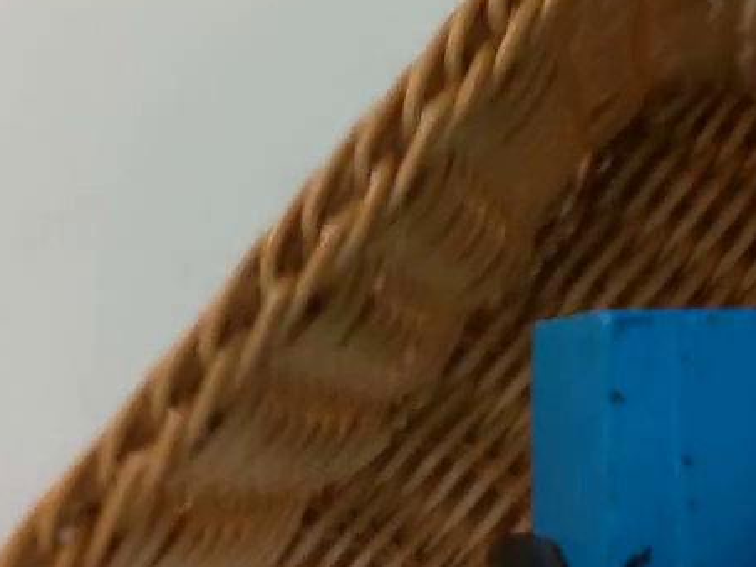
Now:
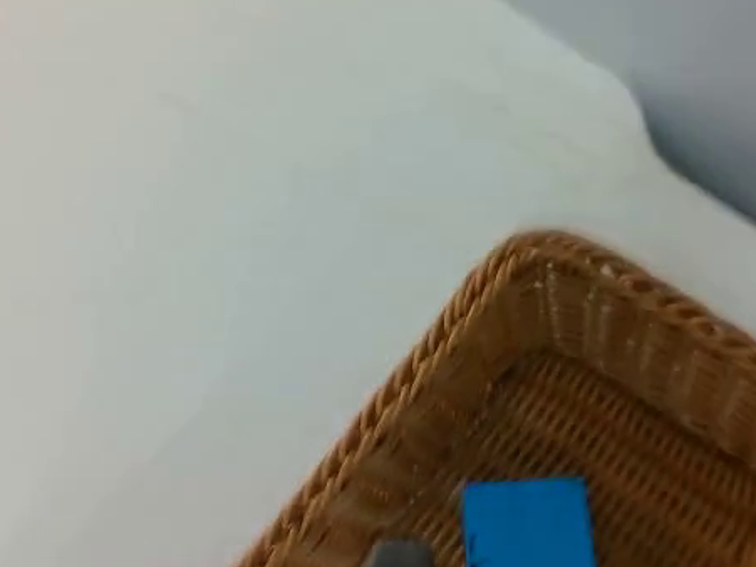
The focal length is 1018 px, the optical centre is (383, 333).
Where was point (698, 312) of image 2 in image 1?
out of view
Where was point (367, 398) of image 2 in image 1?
[317, 192]
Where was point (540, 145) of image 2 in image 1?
out of view
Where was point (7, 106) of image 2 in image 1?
out of view
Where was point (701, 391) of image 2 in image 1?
out of view
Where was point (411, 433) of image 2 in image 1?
[400, 284]
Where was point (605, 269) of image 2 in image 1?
out of view
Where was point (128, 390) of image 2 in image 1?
out of view
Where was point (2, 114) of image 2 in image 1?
out of view
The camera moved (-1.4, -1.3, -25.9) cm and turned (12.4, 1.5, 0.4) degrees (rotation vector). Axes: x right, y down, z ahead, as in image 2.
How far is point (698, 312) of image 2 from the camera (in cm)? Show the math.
Match in image 1: out of view, so can't triangulate
Depth by eye ≈ 42.5 cm
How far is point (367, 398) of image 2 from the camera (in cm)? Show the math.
Match in image 1: (317, 192)
Lens distortion: small
Corrected for the turn = (317, 192) rotated by (-12.4, -1.5, -0.4) degrees = (290, 414)
Shift in x = 290 - 367 = -77 px
Pixels from centre = 290 - 383 = -93 px
Depth = (focal length × move right - pixels from centre × move ahead) / shift = (1018 × (-1.4) - (-93) × (-25.9)) / (-77) = (-1425.2 - 2408.7) / (-77) = -3833.9 / (-77) = 49.8 cm
